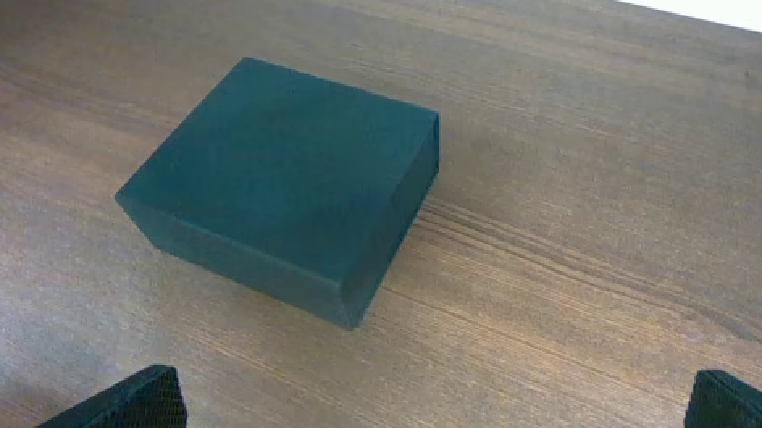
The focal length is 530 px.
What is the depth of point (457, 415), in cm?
39.5
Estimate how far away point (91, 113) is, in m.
0.579
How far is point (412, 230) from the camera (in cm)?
48.7
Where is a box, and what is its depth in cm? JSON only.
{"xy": [275, 191], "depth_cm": 41.0}
